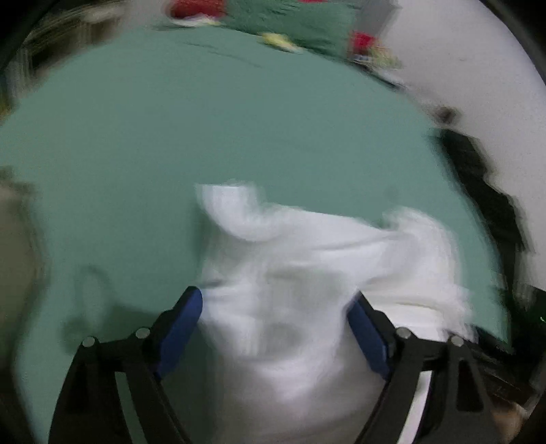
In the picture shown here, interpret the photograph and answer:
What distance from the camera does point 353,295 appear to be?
0.10 m

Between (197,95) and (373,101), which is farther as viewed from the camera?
(373,101)

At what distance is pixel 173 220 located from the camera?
5.02 inches

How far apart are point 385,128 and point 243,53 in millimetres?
343

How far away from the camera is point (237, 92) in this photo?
229mm

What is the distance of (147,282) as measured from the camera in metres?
0.10

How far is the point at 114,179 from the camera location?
0.12m

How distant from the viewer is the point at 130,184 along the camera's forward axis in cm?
12.8

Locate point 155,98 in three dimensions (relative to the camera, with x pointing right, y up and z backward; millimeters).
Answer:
(-136, 155, -180)

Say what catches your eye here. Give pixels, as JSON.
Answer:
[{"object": "white garment", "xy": [307, 290]}]

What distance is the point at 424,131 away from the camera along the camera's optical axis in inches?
20.58

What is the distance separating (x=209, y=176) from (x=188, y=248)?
0.197 feet

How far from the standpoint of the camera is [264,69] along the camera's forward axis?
11.89 inches

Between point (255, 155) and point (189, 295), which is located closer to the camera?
point (189, 295)

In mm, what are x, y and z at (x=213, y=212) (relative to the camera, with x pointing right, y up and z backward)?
(-36, 12, -128)

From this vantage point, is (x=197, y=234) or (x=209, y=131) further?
(x=209, y=131)

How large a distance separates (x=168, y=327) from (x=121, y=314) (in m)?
0.05

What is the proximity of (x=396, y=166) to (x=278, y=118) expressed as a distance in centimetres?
19.6
